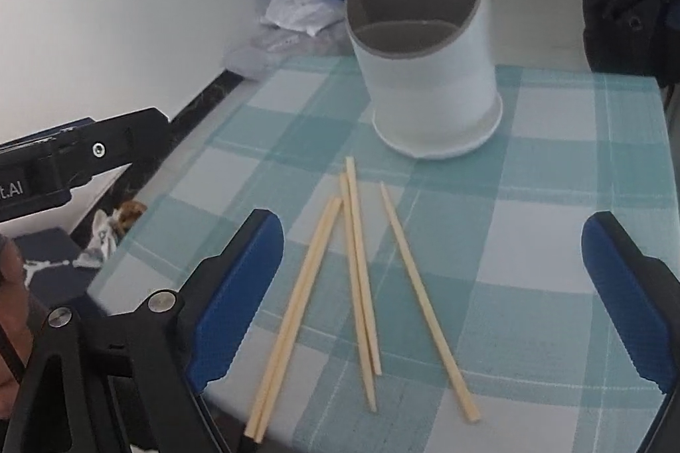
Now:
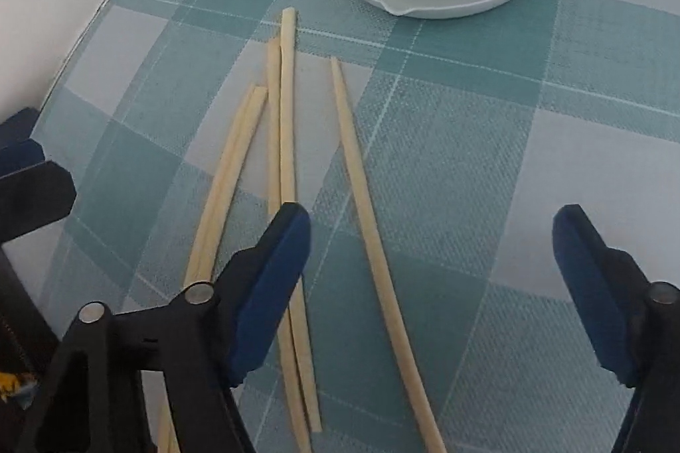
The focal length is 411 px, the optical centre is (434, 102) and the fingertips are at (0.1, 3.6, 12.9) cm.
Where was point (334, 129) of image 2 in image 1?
[385, 218]
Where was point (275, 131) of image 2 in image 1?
[349, 221]
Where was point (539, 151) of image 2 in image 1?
[500, 220]
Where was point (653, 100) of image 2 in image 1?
[565, 187]
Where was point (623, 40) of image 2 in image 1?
[546, 159]
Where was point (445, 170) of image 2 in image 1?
[448, 232]
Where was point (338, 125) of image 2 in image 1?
[387, 216]
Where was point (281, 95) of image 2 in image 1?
[351, 203]
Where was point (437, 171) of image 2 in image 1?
[444, 233]
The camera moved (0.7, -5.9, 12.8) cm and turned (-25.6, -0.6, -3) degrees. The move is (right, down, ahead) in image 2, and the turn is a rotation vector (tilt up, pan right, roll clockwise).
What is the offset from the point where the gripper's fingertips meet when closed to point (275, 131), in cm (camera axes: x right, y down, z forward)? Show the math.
Same point in image 1: (349, 221)
Lens distortion: too large to triangulate
Depth by eye: about 15.9 cm
Right of the camera: about -6.5 cm
Down from the camera: about 1.2 cm
Offset = (right, down, depth) - fingertips = (-6.5, 1.2, 15.9) - (0.1, 3.6, 12.9) = (-6.6, -2.4, 3.0) cm
If I closed now, would that point be between the fingertips? no
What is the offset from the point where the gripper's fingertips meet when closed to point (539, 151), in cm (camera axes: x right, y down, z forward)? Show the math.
Same point in image 1: (500, 220)
Lens distortion: small
Corrected for the turn = (500, 220) rotated by (25.6, 0.6, 3) degrees = (501, 36)
Disparity in y = 36 - 151 = -115 px
Pixels from centre = 36 - 102 = -66 px
Depth = (focal length * move down - pixels from centre * move ahead) / disparity = (411 * (-5.9) - (-66) * 12.8) / (-115) = (-2424.9 - (-844.8)) / (-115) = -1580.1 / (-115) = 13.7 cm
Right of the camera = (x - centre x) * depth / focal length = (539 - 434) * 13.7 / 411 = 3.5 cm
Down from the camera = (y - centre y) * depth / focal length = (151 - 102) * 13.7 / 411 = 1.6 cm
Offset = (right, down, depth) - fingertips = (3.5, 1.6, 13.7) - (0.1, 3.6, 12.9) = (3.4, -2.0, 0.8) cm
If I closed now, would that point be between the fingertips? maybe
